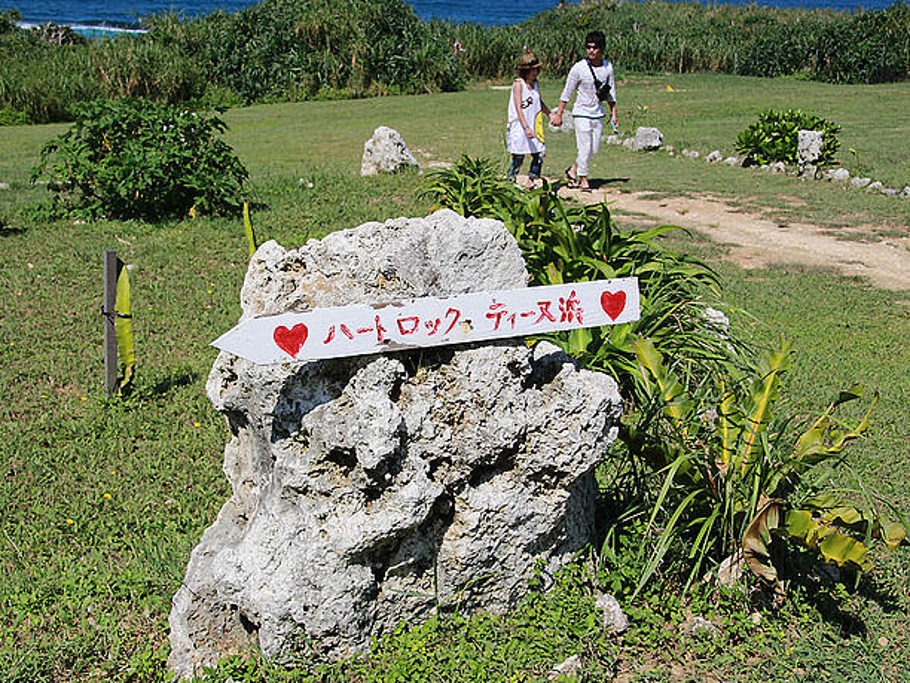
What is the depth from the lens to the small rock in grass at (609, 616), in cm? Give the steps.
Edges: (603, 593), (620, 633)
Actual span across the view ~ 18.3 cm
Apparent span = sqrt((620 - 603)**2 + (633 - 593)**2) = 43 px
Focal length ~ 870 px
Distance from the camera = focal length * actual span / apparent span = 870 * 18.3 / 43 = 370.3 cm
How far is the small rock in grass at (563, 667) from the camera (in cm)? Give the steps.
Edges: (548, 678), (581, 662)
Actual span across the view ~ 14.7 cm
Apparent span = sqrt((581 - 548)**2 + (678 - 662)**2) = 37 px
Distance from the camera = focal length * actual span / apparent span = 870 * 14.7 / 37 = 345.6 cm
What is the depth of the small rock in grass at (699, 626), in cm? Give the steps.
Edges: (683, 628), (715, 628)
Actual span across the view ~ 14.1 cm
Apparent span = 715 - 683 = 32 px
Distance from the camera = focal length * actual span / apparent span = 870 * 14.1 / 32 = 383.3 cm
